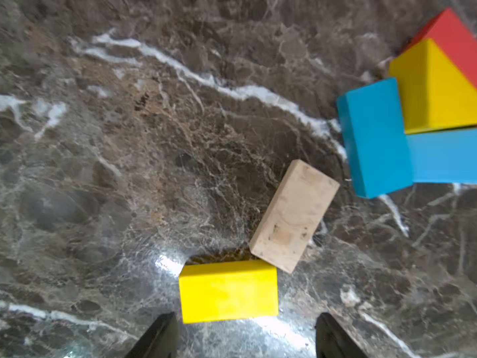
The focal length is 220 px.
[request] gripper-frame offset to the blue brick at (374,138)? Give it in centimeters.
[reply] Right by 8 centimeters, then up by 6 centimeters, then forward by 7 centimeters
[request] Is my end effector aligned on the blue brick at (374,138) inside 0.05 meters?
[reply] Nope
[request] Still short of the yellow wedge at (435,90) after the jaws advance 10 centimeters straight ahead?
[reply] Nope
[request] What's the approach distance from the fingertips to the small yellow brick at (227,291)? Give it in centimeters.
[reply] 4 centimeters
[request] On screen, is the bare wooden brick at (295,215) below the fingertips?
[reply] Nope
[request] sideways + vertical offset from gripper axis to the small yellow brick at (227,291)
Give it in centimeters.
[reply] Left by 1 centimeter, then down by 2 centimeters
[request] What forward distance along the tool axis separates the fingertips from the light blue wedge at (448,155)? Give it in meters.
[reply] 0.06 meters
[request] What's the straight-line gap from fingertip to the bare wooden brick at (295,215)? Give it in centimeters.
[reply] 6 centimeters
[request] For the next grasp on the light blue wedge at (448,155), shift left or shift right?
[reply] Right
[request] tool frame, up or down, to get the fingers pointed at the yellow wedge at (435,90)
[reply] Up
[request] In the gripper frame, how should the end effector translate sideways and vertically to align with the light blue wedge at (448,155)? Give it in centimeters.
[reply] Right by 12 centimeters, then up by 5 centimeters
